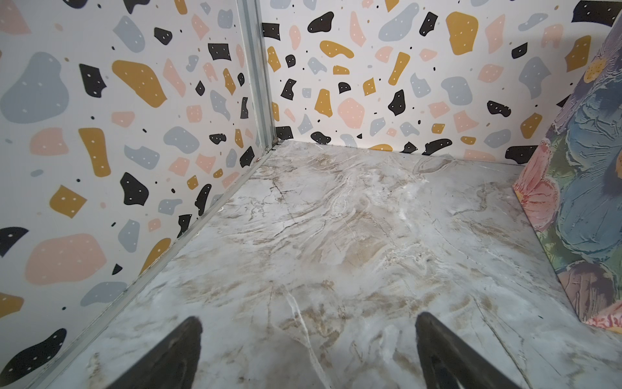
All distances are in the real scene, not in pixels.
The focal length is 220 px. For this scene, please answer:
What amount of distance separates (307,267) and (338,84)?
0.365 m

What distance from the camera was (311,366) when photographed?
175 mm

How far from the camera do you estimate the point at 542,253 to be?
0.247 meters

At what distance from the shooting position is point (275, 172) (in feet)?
1.336

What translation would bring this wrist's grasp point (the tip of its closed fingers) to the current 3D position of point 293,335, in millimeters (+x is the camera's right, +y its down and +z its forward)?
(-12, 56, 98)

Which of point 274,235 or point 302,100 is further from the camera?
point 302,100

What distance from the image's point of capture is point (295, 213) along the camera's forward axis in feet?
1.038

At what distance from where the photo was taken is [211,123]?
0.389m

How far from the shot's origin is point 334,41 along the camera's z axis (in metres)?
0.409

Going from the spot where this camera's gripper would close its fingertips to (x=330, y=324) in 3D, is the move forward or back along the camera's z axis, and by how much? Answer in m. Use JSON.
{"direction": "forward", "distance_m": 0.103}

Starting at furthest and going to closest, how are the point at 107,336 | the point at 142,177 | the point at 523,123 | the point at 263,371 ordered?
the point at 523,123 > the point at 142,177 > the point at 107,336 > the point at 263,371

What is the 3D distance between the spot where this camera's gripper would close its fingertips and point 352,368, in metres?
0.110

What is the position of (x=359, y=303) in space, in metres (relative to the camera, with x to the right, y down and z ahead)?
(0.050, 0.089, 0.211)

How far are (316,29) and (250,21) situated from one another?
4.91 inches

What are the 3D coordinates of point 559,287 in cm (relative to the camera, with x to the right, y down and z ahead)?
(24.9, 7.5, 21.5)

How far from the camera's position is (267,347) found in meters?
0.186

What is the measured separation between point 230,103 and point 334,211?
29.5cm

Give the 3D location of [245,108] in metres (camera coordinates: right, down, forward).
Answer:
(-0.134, -0.195, 0.469)

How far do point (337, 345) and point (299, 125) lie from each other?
0.448 meters

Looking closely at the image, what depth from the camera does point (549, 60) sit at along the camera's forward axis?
33.9 cm

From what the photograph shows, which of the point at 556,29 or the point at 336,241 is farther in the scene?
the point at 556,29

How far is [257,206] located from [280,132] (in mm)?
280

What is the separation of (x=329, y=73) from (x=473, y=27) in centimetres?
23.9

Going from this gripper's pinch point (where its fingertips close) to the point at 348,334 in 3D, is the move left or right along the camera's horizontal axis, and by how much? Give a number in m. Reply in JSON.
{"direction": "right", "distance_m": 0.037}

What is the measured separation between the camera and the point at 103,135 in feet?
0.806

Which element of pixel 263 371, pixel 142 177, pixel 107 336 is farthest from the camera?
pixel 142 177
